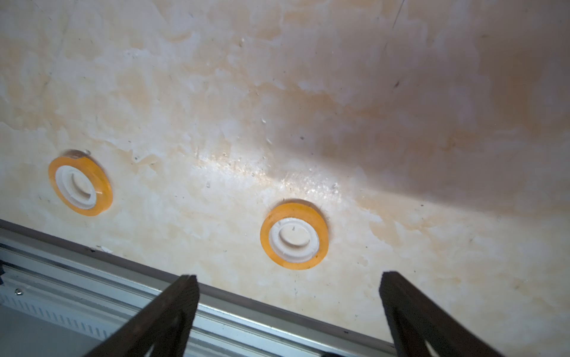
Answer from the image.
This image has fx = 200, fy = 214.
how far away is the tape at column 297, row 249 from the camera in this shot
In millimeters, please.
Approximately 169 mm
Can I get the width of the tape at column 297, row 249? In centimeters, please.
Approximately 5.4 cm
